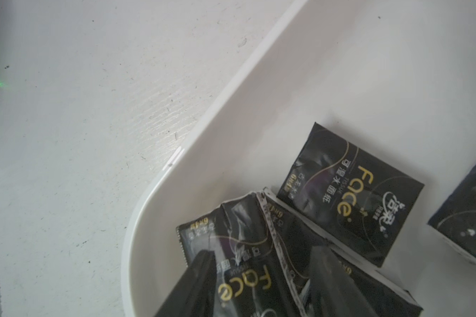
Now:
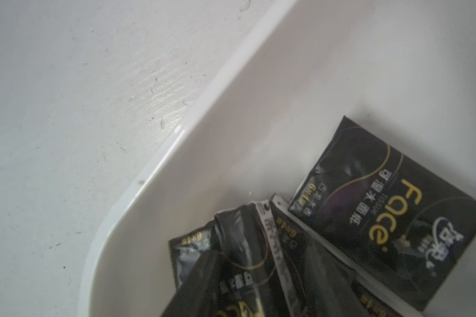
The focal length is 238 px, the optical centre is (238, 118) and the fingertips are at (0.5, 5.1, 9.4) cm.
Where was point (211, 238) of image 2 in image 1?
[216, 223]
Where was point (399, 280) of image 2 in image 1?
[362, 243]
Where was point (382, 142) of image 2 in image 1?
[343, 139]
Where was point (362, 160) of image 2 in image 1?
[329, 154]
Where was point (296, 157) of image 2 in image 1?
[282, 156]
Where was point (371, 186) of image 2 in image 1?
[336, 172]
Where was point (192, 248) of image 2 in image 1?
[199, 231]
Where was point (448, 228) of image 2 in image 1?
[393, 199]
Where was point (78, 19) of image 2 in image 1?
[108, 55]
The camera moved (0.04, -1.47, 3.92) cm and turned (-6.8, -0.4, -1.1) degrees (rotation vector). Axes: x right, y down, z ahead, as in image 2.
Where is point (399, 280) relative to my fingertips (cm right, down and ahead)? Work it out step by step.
Same point in image 1: (362, 243)
Lens distortion: small
Without the rotation = (362, 243) rotated by (6.8, 0.4, 1.1) degrees = (355, 211)
Shift in y = 211 - 280 = -69 px
Pixels from centre = 211 - 118 = 93 px
Depth = (focal length * move down - pixels from centre * move ahead) / shift = (238 * (-1.47) - 93 * 3.92) / (-69) = (-349.86 - 364.56) / (-69) = -714.42 / (-69) = 10.4 cm
Right of the camera ~ 7.0 cm
Down from the camera ~ 6.6 cm
Offset = (right, down, depth) - fingertips = (7.0, 6.6, 10.4) - (0.5, 5.1, 9.4) = (6.5, 1.5, 1.0) cm
If I closed now, would that point be between the fingertips? no
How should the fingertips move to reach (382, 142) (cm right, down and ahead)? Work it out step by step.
Same point in image 1: (343, 139)
Lens distortion: small
Without the rotation = (343, 139) rotated by (6.8, 0.4, 1.1) degrees = (344, 113)
Shift in x = 344 - 382 = -38 px
Pixels from centre = 344 - 238 = 106 px
Depth = (focal length * move right - pixels from centre * move ahead) / shift = (238 * 0.04 - 106 * 3.92) / (-38) = (9.52 - 415.52) / (-38) = -406 / (-38) = 10.7 cm
Right of the camera = (x - centre x) * depth / focal length = (382 - 238) * 10.7 / 238 = 6.5 cm
Down from the camera = (y - centre y) * depth / focal length = (142 - 118) * 10.7 / 238 = 1.1 cm
Offset = (right, down, depth) - fingertips = (6.5, 1.1, 10.7) - (0.5, 5.1, 9.4) = (6.0, -4.0, 1.3) cm
If I closed now, would that point be between the fingertips? no
